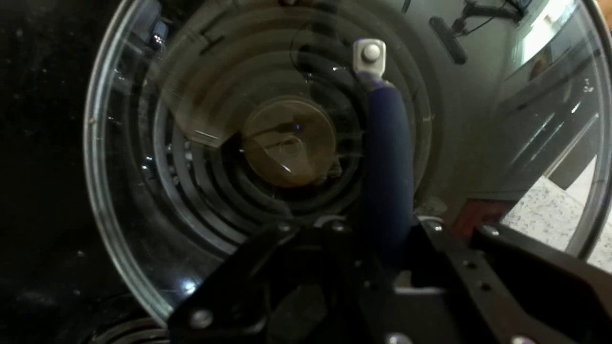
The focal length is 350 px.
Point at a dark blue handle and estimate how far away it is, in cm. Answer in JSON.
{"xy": [387, 194], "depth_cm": 11.7}
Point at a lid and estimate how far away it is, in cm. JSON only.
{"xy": [226, 128], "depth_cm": 22.7}
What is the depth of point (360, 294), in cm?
8.6
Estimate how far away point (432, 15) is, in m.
0.216
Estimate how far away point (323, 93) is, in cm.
22.5
